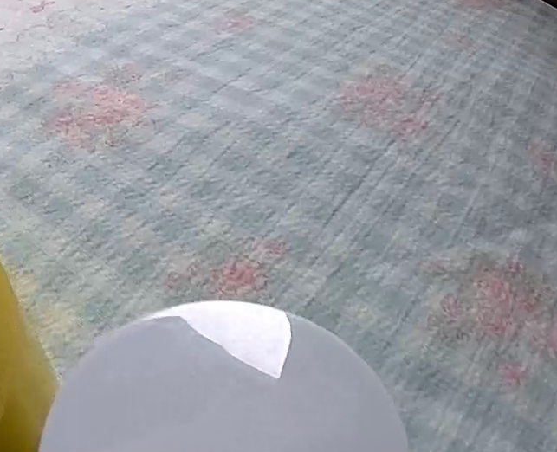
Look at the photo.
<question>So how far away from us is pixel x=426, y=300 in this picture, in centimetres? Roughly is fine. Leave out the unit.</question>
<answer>16</answer>
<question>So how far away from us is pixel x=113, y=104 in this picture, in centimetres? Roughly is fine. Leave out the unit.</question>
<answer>20</answer>
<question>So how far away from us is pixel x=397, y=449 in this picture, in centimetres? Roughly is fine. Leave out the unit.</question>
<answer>8</answer>
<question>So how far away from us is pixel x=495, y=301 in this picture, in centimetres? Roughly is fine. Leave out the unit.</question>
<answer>16</answer>
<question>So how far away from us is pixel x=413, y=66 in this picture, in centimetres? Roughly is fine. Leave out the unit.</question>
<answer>26</answer>
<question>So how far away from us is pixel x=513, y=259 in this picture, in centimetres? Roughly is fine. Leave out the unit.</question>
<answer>18</answer>
